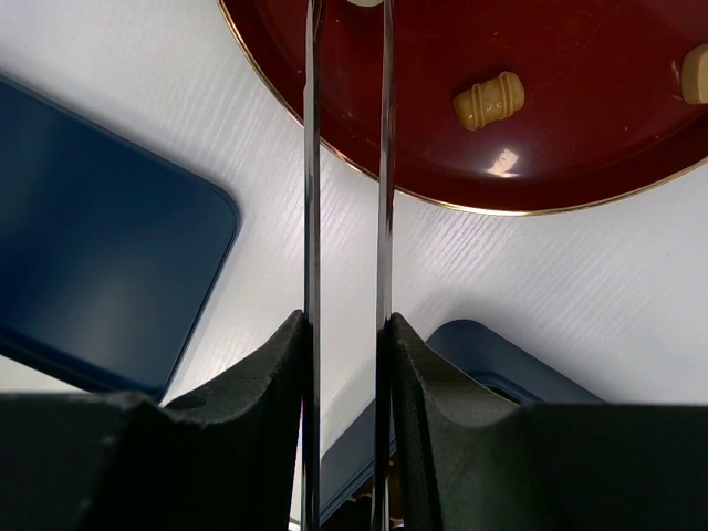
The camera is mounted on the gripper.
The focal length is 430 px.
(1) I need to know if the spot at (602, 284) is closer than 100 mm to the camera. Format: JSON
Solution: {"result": false}
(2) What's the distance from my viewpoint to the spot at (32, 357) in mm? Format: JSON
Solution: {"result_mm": 307}
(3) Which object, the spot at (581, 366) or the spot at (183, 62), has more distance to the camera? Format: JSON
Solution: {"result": "spot at (581, 366)"}
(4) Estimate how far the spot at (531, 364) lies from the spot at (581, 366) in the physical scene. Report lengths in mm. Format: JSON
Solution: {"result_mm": 44}
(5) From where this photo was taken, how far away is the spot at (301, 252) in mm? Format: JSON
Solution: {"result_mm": 265}
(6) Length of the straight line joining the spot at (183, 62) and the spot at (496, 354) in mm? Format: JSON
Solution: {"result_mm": 234}
